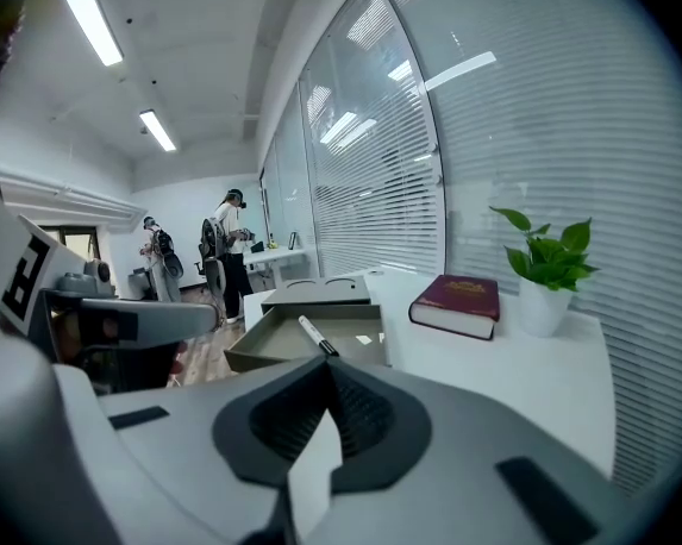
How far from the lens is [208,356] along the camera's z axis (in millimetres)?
1310

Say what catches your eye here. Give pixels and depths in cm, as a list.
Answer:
- marker (316, 336): 29.8 cm

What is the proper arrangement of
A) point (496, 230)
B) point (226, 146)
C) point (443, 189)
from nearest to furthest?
point (496, 230)
point (443, 189)
point (226, 146)

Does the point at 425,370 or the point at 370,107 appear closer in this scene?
the point at 425,370

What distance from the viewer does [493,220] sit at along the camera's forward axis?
15.88 inches

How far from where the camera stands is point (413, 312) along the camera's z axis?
1.108 ft

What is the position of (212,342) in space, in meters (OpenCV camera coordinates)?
(-1.308, 0.718, 1.527)

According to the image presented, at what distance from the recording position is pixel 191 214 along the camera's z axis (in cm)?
293.9

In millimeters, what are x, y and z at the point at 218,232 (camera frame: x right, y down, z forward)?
(-1273, -417, 1622)

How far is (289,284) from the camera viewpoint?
0.502 m

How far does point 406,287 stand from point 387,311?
169mm

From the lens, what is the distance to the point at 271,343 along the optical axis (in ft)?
1.005

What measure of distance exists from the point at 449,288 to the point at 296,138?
5.724 ft

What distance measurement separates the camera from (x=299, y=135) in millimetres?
1335

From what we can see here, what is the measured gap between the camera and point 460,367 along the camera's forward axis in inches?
8.31

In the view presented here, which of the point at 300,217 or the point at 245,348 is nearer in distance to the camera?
the point at 245,348

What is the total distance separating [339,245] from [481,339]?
985mm

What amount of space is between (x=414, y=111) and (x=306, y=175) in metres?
1.071
